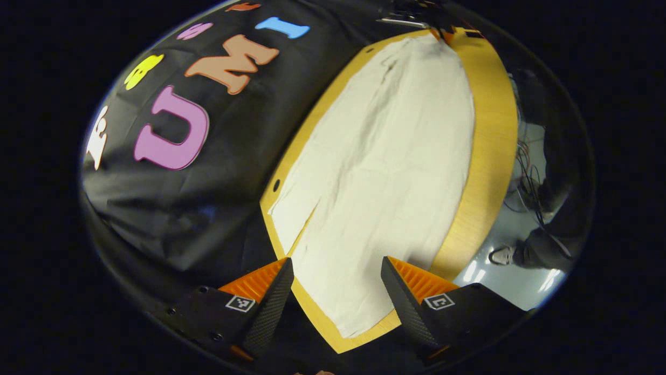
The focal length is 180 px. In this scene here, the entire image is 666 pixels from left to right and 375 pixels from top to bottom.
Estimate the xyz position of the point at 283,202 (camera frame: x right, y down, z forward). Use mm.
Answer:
(-143, 48, 488)

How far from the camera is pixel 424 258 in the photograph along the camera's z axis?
148mm

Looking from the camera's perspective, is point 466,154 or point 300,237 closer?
point 466,154

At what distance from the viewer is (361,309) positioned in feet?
0.55

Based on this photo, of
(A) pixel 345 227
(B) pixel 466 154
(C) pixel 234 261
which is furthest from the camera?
(C) pixel 234 261

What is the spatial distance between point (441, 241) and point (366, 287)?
11.3 cm

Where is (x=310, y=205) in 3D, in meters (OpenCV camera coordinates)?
(-0.047, 0.043, 0.360)

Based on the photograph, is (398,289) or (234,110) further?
(234,110)

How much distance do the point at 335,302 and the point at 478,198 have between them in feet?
0.80

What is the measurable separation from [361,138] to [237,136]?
0.53 m

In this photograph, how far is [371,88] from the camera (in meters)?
0.37

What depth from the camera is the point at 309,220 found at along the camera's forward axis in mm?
342

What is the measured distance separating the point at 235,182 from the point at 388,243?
2.135 feet

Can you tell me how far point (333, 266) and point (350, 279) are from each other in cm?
4.4

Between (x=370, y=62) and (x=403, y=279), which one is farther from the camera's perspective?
(x=370, y=62)

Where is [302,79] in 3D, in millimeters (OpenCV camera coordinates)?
(-143, -563, 641)

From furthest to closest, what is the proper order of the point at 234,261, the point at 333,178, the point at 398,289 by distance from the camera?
the point at 234,261 > the point at 333,178 > the point at 398,289

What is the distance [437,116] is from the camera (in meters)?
0.19

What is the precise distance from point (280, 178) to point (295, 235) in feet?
1.05

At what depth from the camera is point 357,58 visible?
66.4 centimetres

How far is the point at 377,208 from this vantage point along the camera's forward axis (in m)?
0.22

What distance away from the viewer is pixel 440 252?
13.9 centimetres

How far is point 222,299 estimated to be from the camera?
2.42 inches
